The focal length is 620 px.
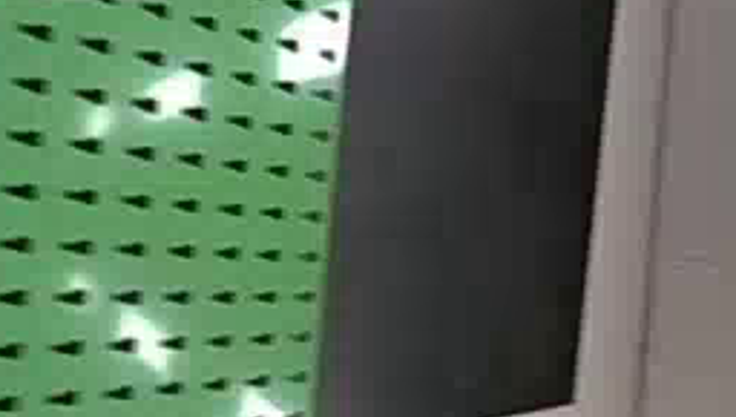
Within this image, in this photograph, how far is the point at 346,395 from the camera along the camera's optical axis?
900 mm

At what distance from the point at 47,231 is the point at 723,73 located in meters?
1.235

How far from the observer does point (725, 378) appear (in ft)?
3.792

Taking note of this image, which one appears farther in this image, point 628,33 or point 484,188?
point 628,33

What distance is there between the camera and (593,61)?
1.138 m

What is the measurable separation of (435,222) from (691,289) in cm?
65.4

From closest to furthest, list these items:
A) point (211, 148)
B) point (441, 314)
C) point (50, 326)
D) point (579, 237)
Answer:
point (50, 326) → point (211, 148) → point (441, 314) → point (579, 237)

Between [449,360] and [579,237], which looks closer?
[449,360]

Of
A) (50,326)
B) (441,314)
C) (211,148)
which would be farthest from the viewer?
(441,314)

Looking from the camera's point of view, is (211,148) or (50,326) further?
(211,148)

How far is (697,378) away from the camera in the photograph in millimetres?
1207

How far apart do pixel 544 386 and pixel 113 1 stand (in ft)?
3.008

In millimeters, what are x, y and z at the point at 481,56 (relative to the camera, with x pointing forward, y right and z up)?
(999, 186, 248)

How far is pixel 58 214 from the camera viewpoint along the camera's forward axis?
0.640m

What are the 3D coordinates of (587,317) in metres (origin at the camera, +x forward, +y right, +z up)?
(1.208, 0.446, -0.222)

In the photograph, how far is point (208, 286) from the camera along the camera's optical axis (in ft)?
2.351

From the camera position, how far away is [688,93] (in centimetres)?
127.7

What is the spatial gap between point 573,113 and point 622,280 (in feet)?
1.299

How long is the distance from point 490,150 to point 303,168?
37.7 centimetres

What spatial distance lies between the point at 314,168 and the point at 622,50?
79.4 cm

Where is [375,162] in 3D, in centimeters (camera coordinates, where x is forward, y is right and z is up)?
(90.6, 1.4, 6.6)

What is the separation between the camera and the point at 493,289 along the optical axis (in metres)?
1.041

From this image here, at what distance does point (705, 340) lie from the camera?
3.939ft
